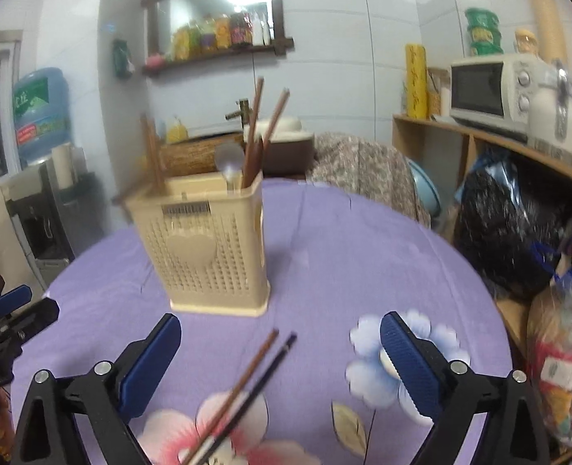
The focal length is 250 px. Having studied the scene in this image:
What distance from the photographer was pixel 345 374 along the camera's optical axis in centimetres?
21.0

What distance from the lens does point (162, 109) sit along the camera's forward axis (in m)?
1.112

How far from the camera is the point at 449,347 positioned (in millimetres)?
214

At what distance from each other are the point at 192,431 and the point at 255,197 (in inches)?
8.96

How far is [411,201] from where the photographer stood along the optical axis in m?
0.849

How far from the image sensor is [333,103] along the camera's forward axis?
111.8 centimetres

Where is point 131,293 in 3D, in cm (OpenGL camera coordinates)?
(-23.6, -9.1, -32.6)

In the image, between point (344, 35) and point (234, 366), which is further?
point (344, 35)

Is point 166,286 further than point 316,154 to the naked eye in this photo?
No

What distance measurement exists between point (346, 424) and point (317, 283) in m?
0.194

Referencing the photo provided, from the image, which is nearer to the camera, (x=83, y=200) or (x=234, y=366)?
(x=234, y=366)

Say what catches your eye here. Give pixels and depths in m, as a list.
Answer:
- beige plastic utensil holder [206, 245]: 0.242 m

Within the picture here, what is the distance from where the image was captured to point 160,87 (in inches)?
41.46

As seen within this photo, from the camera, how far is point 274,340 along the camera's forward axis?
0.253 metres

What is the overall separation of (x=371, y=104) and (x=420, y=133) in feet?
1.018

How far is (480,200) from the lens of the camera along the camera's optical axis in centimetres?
50.6

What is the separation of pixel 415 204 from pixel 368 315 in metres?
0.727

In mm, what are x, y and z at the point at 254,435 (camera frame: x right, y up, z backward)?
(-25, -169, -160)
